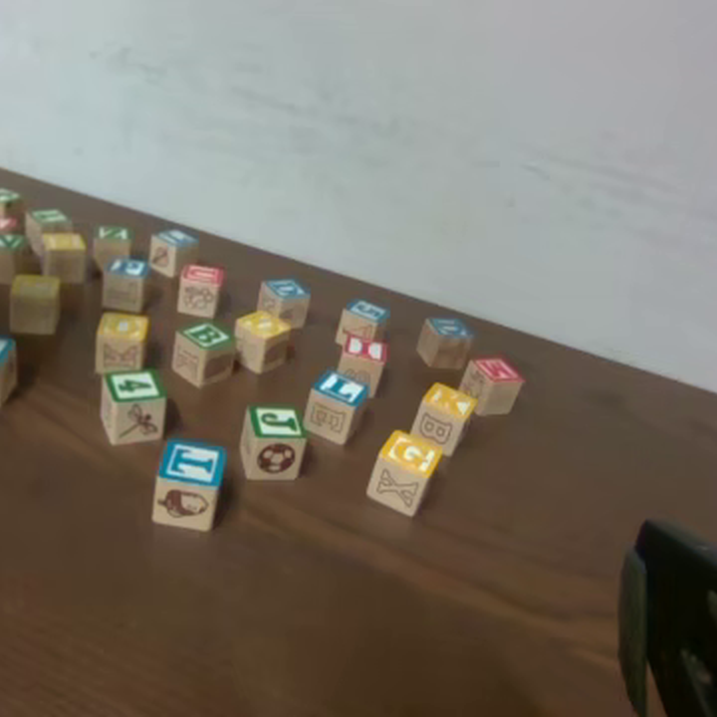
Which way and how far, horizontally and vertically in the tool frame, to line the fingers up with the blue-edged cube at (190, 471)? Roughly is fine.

5 cm to the left, 11 cm down

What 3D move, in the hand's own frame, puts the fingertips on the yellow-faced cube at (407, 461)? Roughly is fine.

6 cm to the right, 13 cm down, 23 cm forward

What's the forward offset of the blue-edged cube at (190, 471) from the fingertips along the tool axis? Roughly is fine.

About 19 cm

